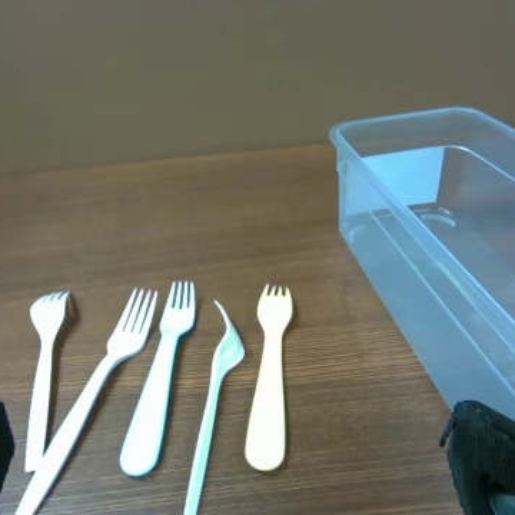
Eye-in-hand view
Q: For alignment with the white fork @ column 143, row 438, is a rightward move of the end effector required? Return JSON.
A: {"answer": false}
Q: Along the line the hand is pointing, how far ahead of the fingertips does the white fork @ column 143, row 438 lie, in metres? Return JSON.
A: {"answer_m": 0.128}
